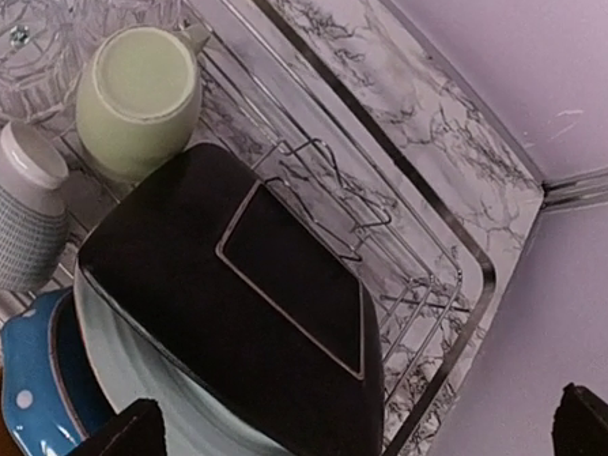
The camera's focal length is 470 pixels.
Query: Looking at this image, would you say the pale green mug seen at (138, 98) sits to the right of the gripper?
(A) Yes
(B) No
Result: (B) No
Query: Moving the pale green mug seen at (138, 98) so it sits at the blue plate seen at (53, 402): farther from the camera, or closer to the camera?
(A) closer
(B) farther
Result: (A) closer
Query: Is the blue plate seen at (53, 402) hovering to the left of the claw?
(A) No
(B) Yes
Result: (B) Yes
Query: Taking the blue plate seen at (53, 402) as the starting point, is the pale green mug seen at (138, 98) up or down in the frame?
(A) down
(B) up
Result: (B) up
